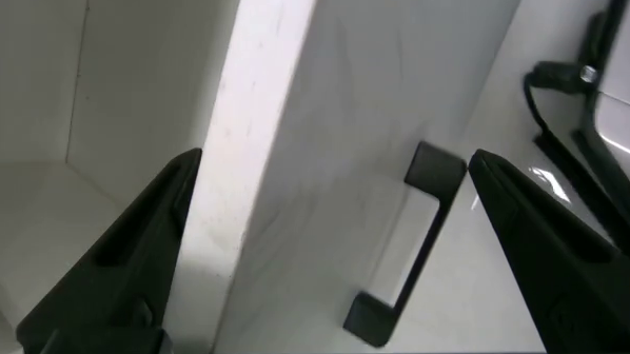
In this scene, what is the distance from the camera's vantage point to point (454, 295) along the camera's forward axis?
0.609m

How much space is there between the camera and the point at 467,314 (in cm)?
59.4

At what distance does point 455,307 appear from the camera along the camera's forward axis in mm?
606

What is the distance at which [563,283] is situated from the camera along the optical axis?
0.077 m

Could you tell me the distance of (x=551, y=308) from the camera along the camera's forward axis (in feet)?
0.271

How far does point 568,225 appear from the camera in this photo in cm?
8.6

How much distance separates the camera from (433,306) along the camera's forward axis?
61.8 cm

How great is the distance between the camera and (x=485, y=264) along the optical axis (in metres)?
0.602
